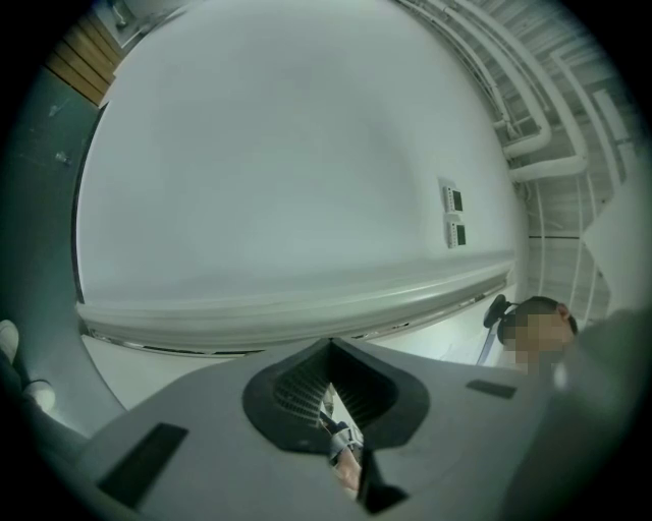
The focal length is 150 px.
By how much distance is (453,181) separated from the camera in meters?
0.389

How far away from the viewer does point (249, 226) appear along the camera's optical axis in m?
0.289

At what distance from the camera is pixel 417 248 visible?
1.210 feet

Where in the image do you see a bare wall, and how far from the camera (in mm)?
(284,173), 295 mm

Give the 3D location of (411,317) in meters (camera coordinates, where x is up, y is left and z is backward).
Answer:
(-0.149, -0.224, -0.371)

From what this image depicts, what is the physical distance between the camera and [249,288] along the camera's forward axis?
11.65 inches

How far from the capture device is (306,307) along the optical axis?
0.315 metres

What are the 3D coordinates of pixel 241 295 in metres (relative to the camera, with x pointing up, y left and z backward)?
(-0.069, 0.178, -0.292)

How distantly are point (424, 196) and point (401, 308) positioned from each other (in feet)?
1.017

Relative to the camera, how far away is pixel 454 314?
0.412m

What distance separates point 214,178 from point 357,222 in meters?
0.332

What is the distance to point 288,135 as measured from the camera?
289 millimetres

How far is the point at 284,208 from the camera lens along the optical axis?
300mm

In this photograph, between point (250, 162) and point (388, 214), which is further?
point (388, 214)

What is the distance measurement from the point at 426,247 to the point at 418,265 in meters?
0.055

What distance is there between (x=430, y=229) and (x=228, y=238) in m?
0.497
